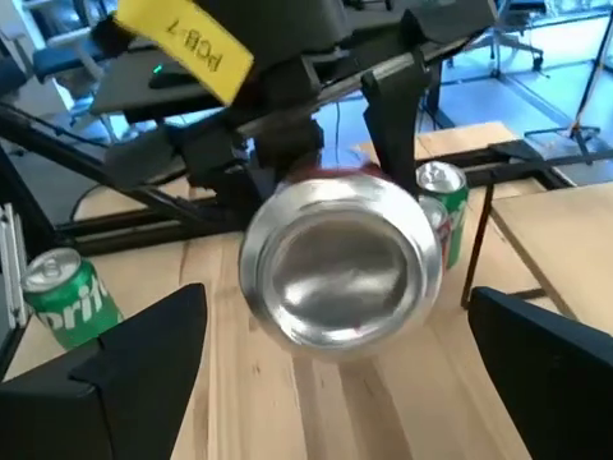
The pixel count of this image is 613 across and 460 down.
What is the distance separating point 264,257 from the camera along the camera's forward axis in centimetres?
12.5

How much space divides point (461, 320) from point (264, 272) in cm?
38.0

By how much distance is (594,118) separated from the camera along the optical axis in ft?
7.827

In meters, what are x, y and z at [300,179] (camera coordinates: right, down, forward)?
(-0.002, -0.015, 0.127)

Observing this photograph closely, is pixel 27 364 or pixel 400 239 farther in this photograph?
pixel 27 364

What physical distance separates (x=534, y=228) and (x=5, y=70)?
2920mm

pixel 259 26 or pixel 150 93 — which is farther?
pixel 150 93

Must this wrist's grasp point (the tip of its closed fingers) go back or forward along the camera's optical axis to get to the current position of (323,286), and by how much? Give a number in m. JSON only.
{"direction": "forward", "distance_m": 0.022}

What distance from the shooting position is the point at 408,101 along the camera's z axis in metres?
0.184

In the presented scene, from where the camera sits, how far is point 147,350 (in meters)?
0.072

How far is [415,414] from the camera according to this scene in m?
0.376

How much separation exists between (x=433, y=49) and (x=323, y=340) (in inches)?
5.30

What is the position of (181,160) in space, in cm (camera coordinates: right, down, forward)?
(-5.6, -3.1, 18.6)

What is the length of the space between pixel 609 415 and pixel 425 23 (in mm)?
160

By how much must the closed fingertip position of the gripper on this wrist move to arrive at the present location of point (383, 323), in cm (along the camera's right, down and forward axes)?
(1.3, 1.1, 2.1)

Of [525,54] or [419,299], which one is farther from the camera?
[525,54]

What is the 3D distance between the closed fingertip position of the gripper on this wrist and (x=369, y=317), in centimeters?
2.5

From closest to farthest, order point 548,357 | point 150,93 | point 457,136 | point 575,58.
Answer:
point 548,357, point 457,136, point 150,93, point 575,58

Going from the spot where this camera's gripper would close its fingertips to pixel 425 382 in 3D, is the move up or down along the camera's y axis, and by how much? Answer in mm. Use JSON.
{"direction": "down", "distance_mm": 129}

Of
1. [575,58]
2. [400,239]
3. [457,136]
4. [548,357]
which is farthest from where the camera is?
[575,58]

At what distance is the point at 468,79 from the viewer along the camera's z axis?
2884 millimetres

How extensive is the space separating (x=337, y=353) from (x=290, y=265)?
0.032m

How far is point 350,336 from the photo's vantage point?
0.130m

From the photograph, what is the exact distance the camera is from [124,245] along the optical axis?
1.956 ft

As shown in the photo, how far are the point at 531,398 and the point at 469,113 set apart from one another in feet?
8.918

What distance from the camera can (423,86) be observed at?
0.184 meters

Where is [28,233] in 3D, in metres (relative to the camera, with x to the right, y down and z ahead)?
(-0.369, 0.004, 0.547)
